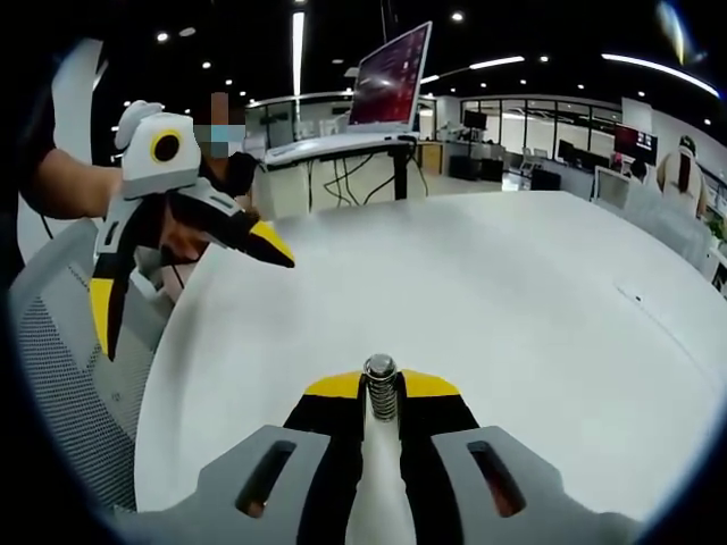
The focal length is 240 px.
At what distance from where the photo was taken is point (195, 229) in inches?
7.13

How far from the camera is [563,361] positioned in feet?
0.482

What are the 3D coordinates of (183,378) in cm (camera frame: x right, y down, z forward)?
(-16.5, 9.7, 14.4)

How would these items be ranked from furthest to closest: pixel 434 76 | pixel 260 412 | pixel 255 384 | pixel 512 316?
pixel 434 76 > pixel 512 316 > pixel 255 384 > pixel 260 412

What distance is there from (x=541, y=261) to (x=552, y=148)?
565.2 centimetres

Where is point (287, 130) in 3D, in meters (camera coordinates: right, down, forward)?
(-2.003, -3.245, 4.780)

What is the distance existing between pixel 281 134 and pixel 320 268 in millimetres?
5880

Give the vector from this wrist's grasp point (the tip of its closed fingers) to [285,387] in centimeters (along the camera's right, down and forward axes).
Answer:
(-6.8, 2.7, 2.7)

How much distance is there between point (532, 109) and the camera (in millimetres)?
3723

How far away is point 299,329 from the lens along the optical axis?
0.206 meters

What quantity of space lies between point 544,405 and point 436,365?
94 millimetres

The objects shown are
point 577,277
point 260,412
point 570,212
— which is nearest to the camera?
point 260,412

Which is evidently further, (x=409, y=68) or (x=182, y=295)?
(x=409, y=68)

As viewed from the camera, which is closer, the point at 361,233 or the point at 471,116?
the point at 361,233

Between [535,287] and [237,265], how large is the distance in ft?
1.313

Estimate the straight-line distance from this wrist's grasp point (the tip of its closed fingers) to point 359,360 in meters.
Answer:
0.053

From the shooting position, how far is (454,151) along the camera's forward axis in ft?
14.152

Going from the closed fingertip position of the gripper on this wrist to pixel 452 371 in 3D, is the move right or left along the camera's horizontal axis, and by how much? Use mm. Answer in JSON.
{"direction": "right", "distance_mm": 55}

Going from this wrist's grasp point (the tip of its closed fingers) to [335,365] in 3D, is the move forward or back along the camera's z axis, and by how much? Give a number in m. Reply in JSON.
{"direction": "forward", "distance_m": 0.046}

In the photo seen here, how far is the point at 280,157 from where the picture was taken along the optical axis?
0.312 metres

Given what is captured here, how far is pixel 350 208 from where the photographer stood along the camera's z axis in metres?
0.513

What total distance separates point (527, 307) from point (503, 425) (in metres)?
0.138

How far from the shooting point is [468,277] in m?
0.267

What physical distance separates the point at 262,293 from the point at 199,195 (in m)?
0.131

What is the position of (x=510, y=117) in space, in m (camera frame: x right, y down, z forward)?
(3.329, -3.618, 4.277)

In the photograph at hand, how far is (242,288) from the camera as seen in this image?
26.3 cm
